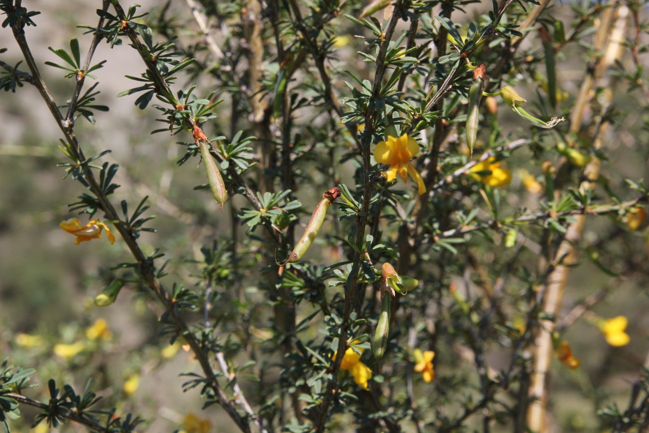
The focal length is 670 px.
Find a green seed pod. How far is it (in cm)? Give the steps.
Position in the image: (474, 105)
Endpoints: (471, 154), (480, 65)
Size in pixels = √((480 − 471)² + (154 − 65)²) = 89 px
Actual size ≈ 3.3 cm
Distance from the camera = focal length × actual size / size in pixels = 670 × 3.3 / 89 = 24.8 cm
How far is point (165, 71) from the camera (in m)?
0.282
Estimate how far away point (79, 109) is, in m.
0.289
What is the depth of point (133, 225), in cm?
31.0
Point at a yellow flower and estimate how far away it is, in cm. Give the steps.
Position in the image: (399, 159)
Endpoints: (387, 140), (422, 194)
Size in pixels = √((422 − 387)² + (194 − 140)²) = 64 px
Actual size ≈ 2.4 cm
Distance from the camera = focal length × actual size / size in pixels = 670 × 2.4 / 64 = 25.1 cm
